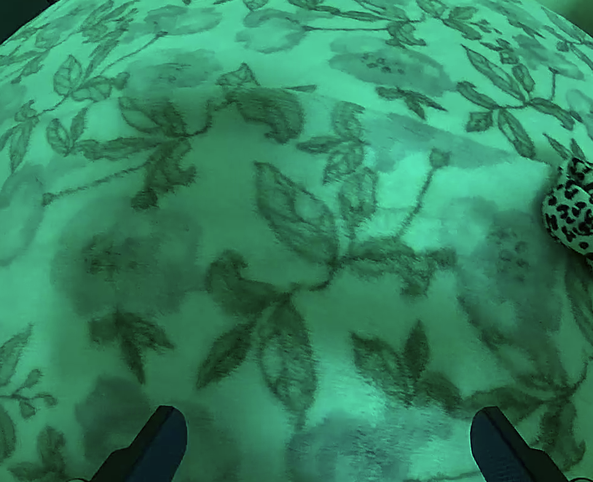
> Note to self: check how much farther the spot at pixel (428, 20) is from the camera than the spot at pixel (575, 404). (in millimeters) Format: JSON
{"answer_mm": 126}
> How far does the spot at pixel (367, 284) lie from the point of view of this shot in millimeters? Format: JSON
{"answer_mm": 141}
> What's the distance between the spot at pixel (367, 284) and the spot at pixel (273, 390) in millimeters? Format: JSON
{"answer_mm": 53}
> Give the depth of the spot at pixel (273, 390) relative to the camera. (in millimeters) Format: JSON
{"answer_mm": 123}
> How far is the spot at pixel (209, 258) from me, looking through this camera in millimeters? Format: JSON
{"answer_mm": 146}
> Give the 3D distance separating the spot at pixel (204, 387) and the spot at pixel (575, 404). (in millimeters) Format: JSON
{"answer_mm": 153}
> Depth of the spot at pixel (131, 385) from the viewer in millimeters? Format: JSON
{"answer_mm": 123}
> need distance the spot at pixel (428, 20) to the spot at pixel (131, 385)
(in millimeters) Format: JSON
{"answer_mm": 301}
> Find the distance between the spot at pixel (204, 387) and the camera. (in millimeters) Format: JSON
{"answer_mm": 123}
